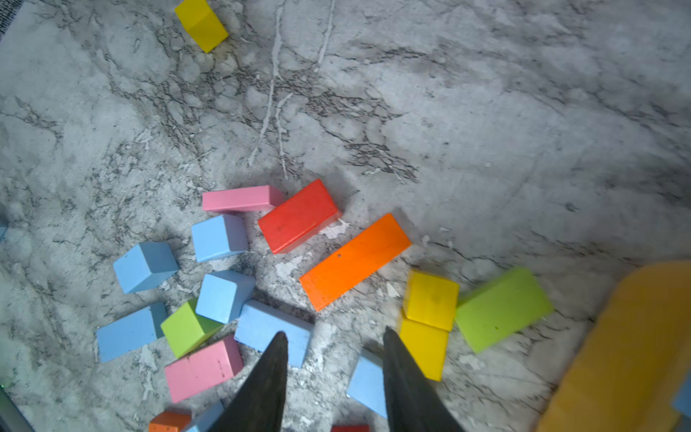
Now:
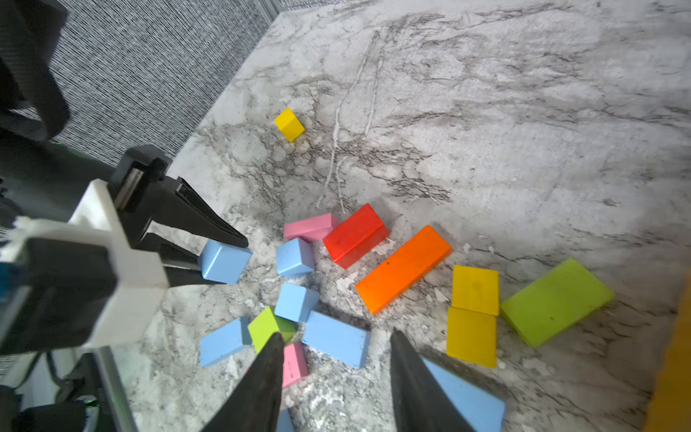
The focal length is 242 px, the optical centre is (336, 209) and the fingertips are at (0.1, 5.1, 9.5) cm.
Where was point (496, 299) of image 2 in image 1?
[452, 313]
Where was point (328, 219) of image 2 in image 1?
[266, 193]
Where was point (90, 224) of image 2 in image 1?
out of view
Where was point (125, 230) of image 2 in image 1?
out of view
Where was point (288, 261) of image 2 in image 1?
[210, 247]
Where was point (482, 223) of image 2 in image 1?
[446, 213]
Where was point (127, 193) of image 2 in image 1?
out of view
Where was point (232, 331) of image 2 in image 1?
[143, 322]
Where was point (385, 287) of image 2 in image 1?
[335, 282]
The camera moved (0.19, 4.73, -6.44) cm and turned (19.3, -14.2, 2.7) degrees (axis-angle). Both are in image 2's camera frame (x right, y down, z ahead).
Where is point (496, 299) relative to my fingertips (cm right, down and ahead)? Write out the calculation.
Match in image 1: (452, 313)
Lens distortion: small
Without the rotation = (452, 313) rotated by (-19.3, 14.2, -2.7) degrees = (598, 460)
Disparity in y = 460 − 299 = 161 px
Pixels from centre = 460 − 209 = 251 px
Depth = (focal length × move down − pixels from centre × move ahead) / disparity = (242 × 4.73 − 251 × (-6.44)) / 161 = (1144.66 − (-1616.44)) / 161 = 2761.1 / 161 = 17.1 cm
Right of the camera ≈ 11.4 cm
Down from the camera ≈ 6.0 cm
From the fingertips = (right, down, depth) − fingertips = (11.4, 6.0, 17.1) − (0.1, 5.1, 9.5) = (11.3, 0.9, 7.6) cm
Would the fingertips close on that exact spot? no
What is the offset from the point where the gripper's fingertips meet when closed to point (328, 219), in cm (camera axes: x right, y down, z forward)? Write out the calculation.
Match in image 1: (266, 193)
Lens distortion: small
Without the rotation = (266, 193) rotated by (-19.3, 14.2, -2.7) degrees = (328, 278)
Disparity in y = 278 − 219 = 59 px
Pixels from centre = 278 − 209 = 69 px
Depth = (focal length × move down − pixels from centre × move ahead) / disparity = (242 × 4.73 − 69 × (-6.44)) / 59 = (1144.66 − (-444.36)) / 59 = 1589.02 / 59 = 26.9 cm
Right of the camera = (x − centre x) × depth / focal length = (328 − 336) × 26.9 / 242 = -0.9 cm
Down from the camera = (y − centre y) × depth / focal length = (219 − 209) × 26.9 / 242 = 1.1 cm
From the fingertips = (right, down, depth) − fingertips = (-0.9, 1.1, 26.9) − (0.1, 5.1, 9.5) = (-1.0, -4.0, 17.4) cm
Would the fingertips close on that exact spot? no
